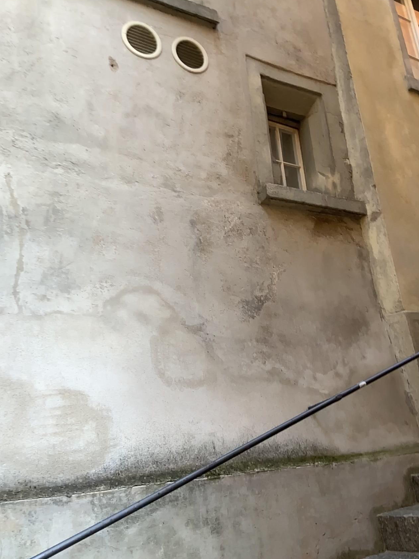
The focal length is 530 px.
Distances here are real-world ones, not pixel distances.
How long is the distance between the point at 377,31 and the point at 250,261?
2528 mm

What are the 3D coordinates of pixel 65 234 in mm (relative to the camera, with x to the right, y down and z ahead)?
(-694, -218, 2596)

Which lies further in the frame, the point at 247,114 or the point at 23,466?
the point at 247,114

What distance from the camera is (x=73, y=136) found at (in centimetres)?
280

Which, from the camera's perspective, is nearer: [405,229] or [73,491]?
[73,491]

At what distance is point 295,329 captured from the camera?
3.01 meters

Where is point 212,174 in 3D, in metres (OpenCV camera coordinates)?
(0.02, -0.63, 3.20)

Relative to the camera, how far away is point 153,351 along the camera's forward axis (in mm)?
2557

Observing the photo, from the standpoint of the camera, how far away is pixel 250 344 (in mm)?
2838

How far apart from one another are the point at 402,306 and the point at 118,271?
1.82 meters

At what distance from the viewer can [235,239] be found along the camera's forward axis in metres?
3.11

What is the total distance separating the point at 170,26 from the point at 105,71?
2.05 ft

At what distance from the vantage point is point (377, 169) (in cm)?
368

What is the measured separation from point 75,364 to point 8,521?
2.20 ft

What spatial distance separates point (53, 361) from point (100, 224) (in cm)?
76

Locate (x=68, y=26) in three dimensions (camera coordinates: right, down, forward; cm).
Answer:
(-78, -139, 298)

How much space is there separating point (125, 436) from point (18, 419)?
1.47 ft

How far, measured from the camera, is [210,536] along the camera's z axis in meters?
2.22

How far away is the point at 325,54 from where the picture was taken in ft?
13.3

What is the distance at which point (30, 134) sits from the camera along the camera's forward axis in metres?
2.68

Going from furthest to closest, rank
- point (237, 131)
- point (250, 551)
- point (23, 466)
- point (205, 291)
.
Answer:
point (237, 131), point (205, 291), point (250, 551), point (23, 466)

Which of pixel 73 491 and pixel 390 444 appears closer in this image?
pixel 73 491

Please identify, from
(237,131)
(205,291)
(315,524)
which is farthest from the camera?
(237,131)
